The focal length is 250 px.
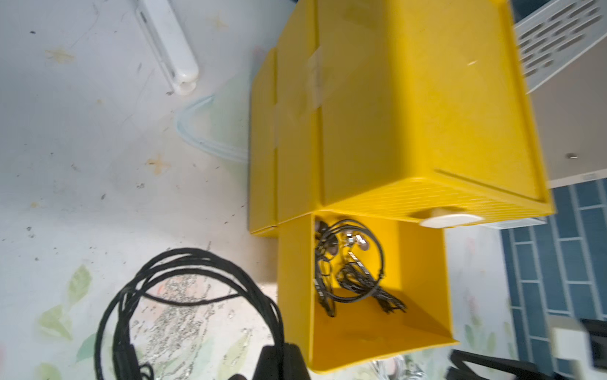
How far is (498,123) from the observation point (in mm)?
208

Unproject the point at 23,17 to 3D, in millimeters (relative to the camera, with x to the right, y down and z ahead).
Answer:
(-278, -161, 230)

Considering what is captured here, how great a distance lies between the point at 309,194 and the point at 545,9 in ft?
1.606

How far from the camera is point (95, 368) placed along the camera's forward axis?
0.190m

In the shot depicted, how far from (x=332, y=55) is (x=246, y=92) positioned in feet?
0.624

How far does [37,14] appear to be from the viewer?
9.33 inches

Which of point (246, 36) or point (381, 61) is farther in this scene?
point (246, 36)

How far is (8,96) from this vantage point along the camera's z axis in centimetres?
20.8

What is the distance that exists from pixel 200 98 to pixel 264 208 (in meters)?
0.163

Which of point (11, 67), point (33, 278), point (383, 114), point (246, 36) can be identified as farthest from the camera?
point (246, 36)

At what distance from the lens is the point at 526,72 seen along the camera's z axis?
42.9cm

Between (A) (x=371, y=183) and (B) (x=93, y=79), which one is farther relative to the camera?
(B) (x=93, y=79)

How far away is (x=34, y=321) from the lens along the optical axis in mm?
179

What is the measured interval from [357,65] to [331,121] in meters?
0.037

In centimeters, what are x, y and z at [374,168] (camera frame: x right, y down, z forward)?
(4.0, -1.1, 14.7)

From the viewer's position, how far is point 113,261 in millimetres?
220

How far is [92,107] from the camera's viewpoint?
0.243 m

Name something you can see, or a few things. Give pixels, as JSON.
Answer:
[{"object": "black earphone coil", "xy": [198, 254]}]
